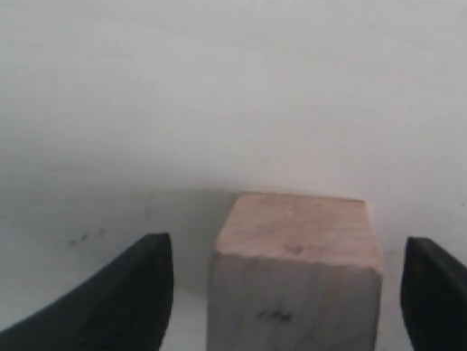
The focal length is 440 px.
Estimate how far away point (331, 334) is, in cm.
10.1
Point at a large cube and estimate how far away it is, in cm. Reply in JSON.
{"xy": [295, 282], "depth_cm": 9.9}
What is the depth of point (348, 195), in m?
0.14
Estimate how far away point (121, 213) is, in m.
0.14
